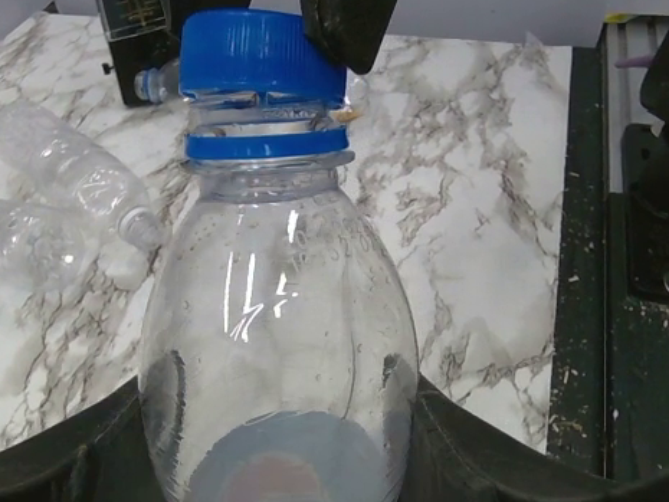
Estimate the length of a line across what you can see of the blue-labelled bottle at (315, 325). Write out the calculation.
Real span ~ 5.4 cm
Opposite edges: (144, 325), (412, 325)
Span in pixels = 412 - 144 = 268 px
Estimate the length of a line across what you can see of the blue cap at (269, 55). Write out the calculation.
Real span ~ 2.3 cm
Opposite edges: (182, 50), (327, 59)
Span in pixels = sqrt((327 - 182)**2 + (59 - 50)**2) = 145 px
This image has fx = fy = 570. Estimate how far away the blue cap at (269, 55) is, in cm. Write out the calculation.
Depth = focal length * real span / span in pixels = 570 * 2.3 / 145 = 9.0 cm
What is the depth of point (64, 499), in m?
0.073
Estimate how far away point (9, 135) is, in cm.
48.1
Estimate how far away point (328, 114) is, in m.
0.095
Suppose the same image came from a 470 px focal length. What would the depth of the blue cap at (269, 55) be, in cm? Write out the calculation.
Depth = focal length * real span / span in pixels = 470 * 2.3 / 145 = 7.5 cm
